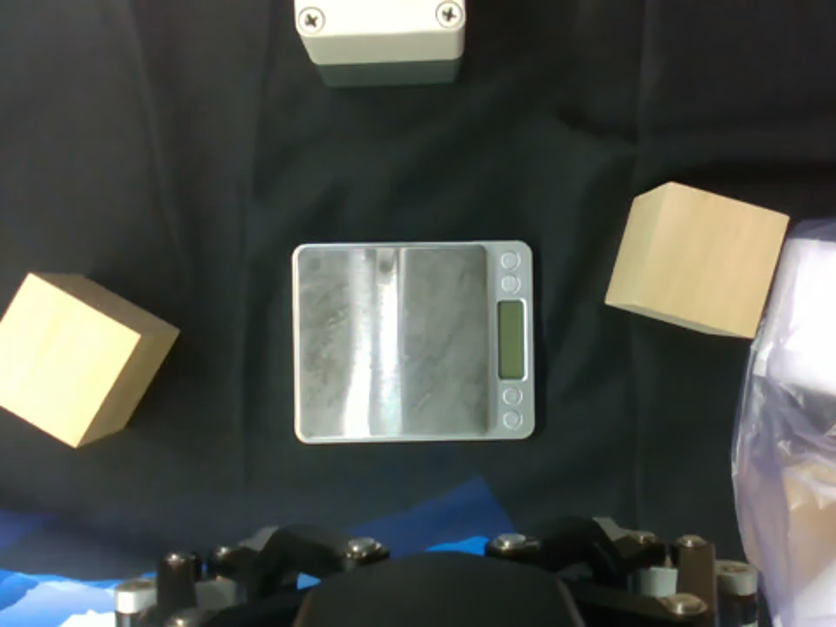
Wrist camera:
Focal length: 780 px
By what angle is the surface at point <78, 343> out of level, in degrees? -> 1
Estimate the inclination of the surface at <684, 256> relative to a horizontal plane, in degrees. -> 3
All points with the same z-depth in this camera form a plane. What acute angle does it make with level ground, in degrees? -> 1
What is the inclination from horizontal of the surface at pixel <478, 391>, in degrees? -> 3
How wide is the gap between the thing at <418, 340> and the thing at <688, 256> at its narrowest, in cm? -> 3.7
